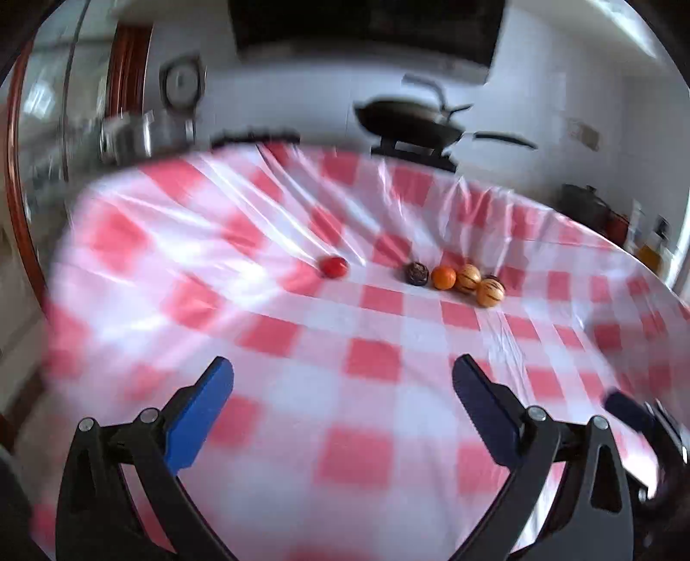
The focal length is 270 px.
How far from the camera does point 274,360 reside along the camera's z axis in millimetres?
250

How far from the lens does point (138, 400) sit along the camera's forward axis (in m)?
0.172

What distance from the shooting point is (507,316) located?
1.181 ft

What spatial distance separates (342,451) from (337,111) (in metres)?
0.993

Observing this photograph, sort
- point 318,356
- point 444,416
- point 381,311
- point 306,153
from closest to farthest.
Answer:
point 444,416, point 318,356, point 381,311, point 306,153

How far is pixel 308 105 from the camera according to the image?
817 mm

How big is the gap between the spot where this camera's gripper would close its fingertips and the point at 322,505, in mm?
124

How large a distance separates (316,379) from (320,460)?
8.2 centimetres

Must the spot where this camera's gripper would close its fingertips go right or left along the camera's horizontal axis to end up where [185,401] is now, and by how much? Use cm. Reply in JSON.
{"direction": "left", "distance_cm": 5.2}

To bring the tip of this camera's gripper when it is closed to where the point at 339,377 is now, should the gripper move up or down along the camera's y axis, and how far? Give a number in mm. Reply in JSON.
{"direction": "down", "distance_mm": 55}

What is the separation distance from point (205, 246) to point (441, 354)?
29.0 centimetres

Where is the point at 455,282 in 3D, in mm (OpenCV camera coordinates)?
(174, -2, 392)

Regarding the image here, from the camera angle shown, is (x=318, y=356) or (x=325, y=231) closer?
(x=318, y=356)

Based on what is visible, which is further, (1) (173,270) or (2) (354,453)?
(1) (173,270)

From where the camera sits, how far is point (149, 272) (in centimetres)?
20.4

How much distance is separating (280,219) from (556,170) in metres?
1.084

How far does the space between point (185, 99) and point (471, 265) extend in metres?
1.196

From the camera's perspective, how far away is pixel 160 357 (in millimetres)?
204

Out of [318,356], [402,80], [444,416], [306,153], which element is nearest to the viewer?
[444,416]

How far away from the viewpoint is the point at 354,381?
24.2 cm

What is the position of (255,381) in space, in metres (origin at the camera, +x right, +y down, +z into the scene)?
(-0.083, 0.090, 0.225)

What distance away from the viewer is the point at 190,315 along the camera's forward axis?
0.244 meters

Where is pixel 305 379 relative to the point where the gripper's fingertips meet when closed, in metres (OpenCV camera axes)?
(-0.036, 0.055, 0.106)

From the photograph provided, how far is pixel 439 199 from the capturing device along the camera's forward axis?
1.210 ft

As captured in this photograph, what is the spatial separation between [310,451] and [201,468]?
89 mm

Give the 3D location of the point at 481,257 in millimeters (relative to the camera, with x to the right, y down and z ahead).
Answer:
(227, -44, 395)

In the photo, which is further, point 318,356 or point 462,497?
point 318,356
